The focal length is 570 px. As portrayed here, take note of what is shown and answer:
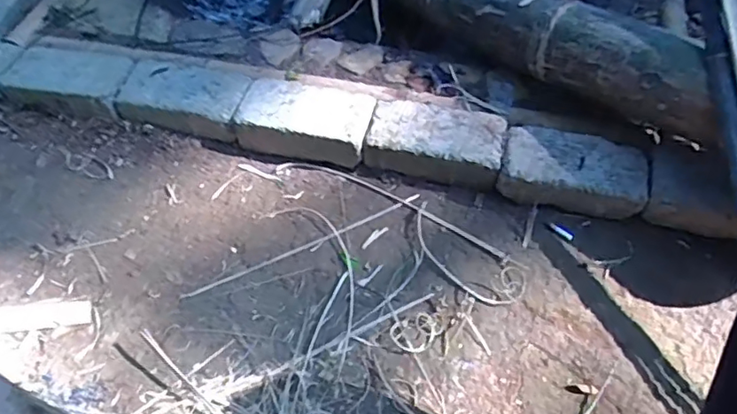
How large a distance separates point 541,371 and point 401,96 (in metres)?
0.475

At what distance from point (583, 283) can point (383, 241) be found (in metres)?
0.287

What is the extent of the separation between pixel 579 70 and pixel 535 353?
40.8 cm

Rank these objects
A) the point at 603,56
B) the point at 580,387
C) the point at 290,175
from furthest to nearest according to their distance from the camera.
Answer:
the point at 290,175, the point at 603,56, the point at 580,387

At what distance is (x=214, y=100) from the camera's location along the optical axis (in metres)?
0.928

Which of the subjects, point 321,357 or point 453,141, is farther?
point 453,141

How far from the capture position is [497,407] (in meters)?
0.704

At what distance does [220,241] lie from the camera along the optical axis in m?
0.860

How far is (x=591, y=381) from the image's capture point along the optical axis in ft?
2.353

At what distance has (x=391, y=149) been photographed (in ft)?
2.846

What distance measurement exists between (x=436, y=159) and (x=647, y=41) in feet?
1.070

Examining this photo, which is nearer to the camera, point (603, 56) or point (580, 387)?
point (580, 387)

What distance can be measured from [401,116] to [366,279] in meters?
0.264

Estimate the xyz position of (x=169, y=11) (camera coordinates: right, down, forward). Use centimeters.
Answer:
(-37.5, -37.0, 107.9)

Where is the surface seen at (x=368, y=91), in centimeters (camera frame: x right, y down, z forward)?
(-0.1, -19.1, 94.6)

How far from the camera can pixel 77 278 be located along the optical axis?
82.3cm

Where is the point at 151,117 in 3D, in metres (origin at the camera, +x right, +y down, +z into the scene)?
(-0.355, -0.148, 0.940)

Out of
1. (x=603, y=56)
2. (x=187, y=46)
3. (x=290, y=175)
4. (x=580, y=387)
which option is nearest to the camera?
(x=580, y=387)

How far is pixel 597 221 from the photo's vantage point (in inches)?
33.49

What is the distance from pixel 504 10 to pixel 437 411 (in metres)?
0.597

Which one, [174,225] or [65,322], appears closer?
[65,322]

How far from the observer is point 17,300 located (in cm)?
79.8

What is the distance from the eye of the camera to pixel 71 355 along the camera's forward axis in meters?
0.752
